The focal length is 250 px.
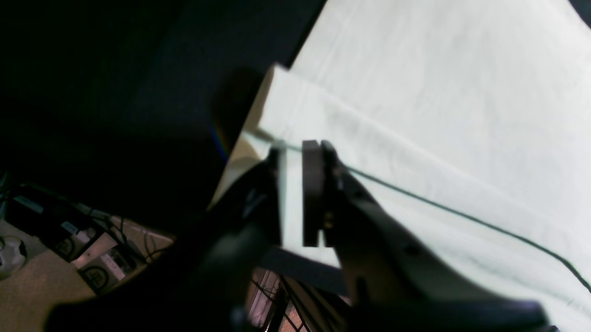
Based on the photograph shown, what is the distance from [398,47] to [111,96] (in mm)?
181

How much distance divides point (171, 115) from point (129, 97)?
0.070ft

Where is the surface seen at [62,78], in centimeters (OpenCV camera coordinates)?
(-11.7, -4.5, 12.1)

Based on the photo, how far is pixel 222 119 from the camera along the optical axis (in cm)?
14.1

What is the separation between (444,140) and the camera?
0.620 feet

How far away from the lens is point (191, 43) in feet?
0.454

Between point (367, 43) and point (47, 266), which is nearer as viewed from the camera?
point (367, 43)

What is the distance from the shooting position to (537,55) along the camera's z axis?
23.3cm

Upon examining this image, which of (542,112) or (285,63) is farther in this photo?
(542,112)

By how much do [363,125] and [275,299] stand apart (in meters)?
0.766

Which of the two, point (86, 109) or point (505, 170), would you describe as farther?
point (505, 170)

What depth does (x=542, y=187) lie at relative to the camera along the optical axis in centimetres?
22.7

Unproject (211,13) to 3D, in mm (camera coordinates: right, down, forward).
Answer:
(-52, -90, 144)

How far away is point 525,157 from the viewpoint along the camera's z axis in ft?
0.728

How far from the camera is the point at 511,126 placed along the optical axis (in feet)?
0.712

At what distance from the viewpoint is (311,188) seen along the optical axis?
0.311 feet

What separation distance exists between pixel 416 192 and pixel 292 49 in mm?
130

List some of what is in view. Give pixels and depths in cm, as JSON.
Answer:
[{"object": "T-shirt", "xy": [438, 106], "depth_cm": 18.9}]
